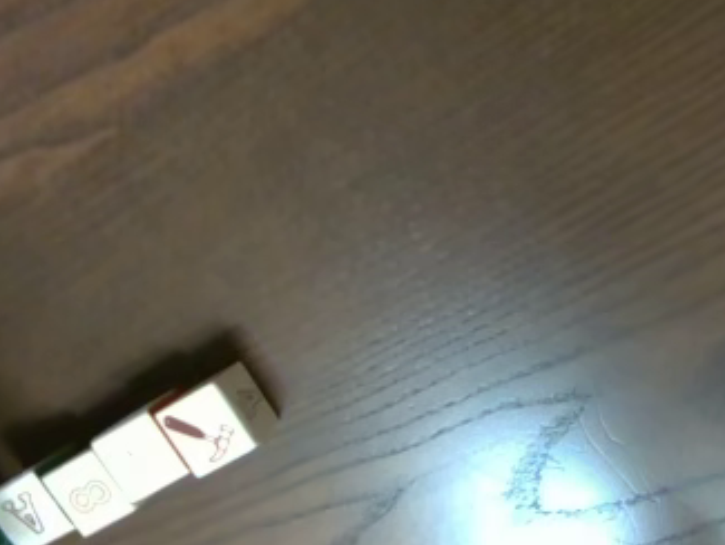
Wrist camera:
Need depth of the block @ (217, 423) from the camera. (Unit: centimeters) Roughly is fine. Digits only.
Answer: 27
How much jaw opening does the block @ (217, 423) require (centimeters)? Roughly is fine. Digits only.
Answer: 4
